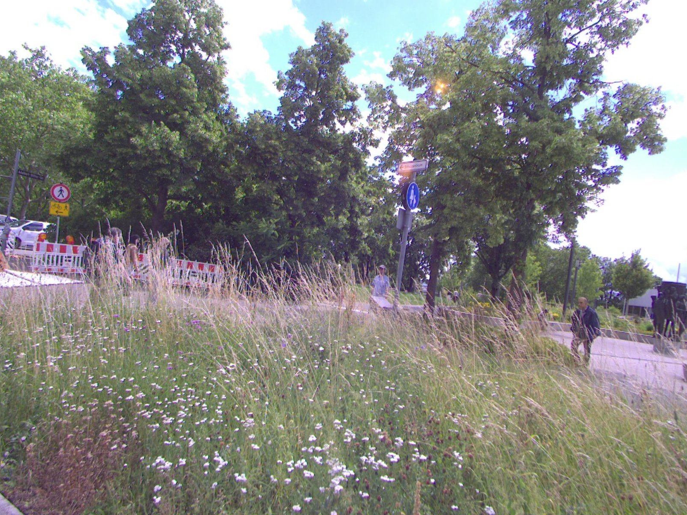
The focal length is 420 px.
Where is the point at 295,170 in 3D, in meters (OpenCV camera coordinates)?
(-2.31, -3.98, 20.30)

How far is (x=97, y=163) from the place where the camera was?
1582cm

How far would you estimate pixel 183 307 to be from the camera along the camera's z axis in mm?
4562

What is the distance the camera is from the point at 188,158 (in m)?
16.4

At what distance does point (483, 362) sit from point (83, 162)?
15.8 m

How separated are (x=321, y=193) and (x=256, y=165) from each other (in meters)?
5.10

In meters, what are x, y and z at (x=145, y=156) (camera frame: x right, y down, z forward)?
(-7.42, -3.61, 15.97)

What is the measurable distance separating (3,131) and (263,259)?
80.5ft

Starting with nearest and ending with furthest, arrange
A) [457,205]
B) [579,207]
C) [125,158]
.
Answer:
[457,205], [579,207], [125,158]

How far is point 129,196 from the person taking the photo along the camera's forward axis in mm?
20902

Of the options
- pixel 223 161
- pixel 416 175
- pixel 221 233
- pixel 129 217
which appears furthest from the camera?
pixel 129 217

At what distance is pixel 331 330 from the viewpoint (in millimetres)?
5578

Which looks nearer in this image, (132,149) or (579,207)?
(579,207)

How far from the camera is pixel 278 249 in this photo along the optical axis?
16.5 metres

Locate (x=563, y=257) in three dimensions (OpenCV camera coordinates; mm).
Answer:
(36737, -28, 70653)

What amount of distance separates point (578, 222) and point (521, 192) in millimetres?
2472

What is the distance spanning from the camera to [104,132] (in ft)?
55.5

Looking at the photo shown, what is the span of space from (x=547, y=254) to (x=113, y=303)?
259ft

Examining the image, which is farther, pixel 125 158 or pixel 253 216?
pixel 253 216

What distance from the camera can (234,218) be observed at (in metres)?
18.3

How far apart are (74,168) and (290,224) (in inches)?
332

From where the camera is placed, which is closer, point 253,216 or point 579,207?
point 579,207

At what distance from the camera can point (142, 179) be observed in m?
16.0
